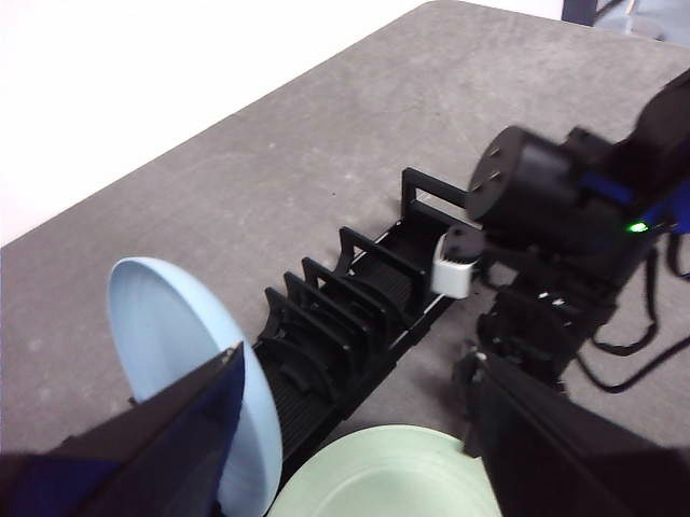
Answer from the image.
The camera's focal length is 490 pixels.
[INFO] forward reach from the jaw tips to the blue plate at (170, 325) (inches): 9
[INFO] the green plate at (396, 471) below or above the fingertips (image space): below
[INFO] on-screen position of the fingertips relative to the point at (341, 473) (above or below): above
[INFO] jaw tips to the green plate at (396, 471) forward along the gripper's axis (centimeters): 19
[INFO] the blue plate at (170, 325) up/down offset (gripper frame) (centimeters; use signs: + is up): -11
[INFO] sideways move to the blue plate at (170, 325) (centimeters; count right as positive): -14
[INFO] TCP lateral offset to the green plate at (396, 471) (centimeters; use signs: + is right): 3
